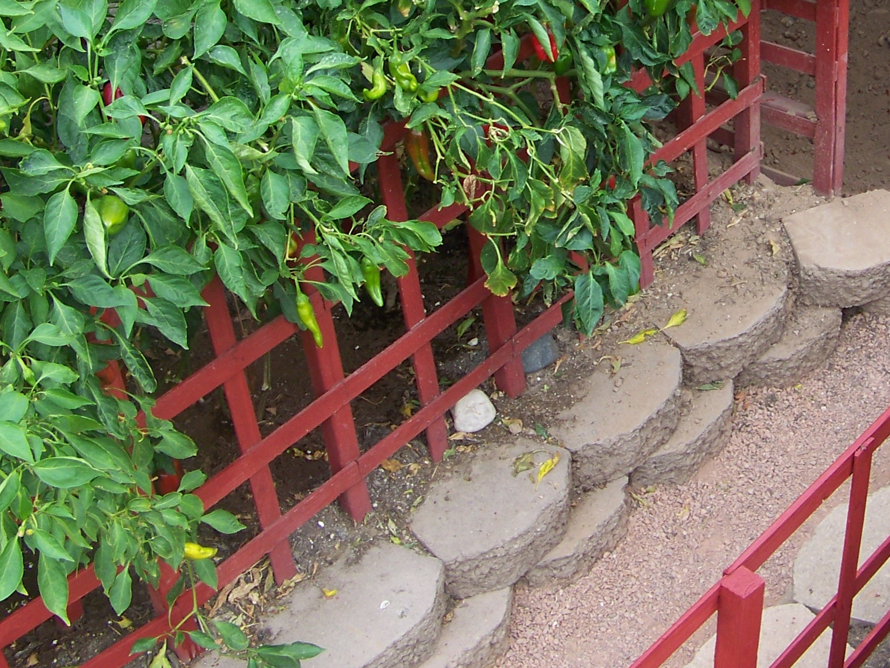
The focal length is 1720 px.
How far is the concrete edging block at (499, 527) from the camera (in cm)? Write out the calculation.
Opposite edges: (434, 554), (570, 454)
Real size ≈ 29.1 cm
Apparent size = √((570 − 434)² + (554 − 454)²) = 169 px
Depth = focal length × real size / apparent size = 1720 × 29.1 / 169 = 296.2 cm
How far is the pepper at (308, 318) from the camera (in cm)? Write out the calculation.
Opposite edges: (299, 290), (320, 348)
Real size ≈ 8.9 cm
Apparent size = √((320 − 299)² + (348 − 290)²) = 62 px
Depth = focal length × real size / apparent size = 1720 × 8.9 / 62 = 246.9 cm
